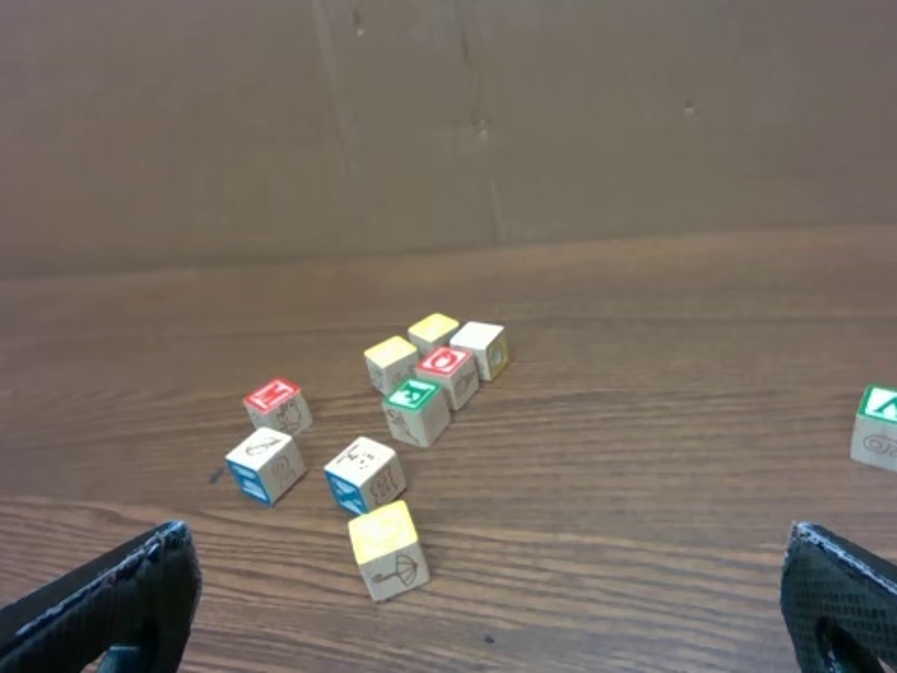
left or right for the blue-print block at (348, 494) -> Left.
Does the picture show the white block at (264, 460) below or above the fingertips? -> Above.
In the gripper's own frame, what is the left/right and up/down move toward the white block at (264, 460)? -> 131 mm left and 144 mm down.
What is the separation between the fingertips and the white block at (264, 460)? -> 293 mm.
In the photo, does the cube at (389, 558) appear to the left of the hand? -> Yes.
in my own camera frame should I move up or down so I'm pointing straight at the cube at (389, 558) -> Down.
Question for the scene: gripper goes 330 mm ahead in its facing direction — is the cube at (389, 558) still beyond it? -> No.
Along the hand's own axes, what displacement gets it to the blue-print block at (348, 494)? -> 78 mm left, 149 mm down and 196 mm forward.
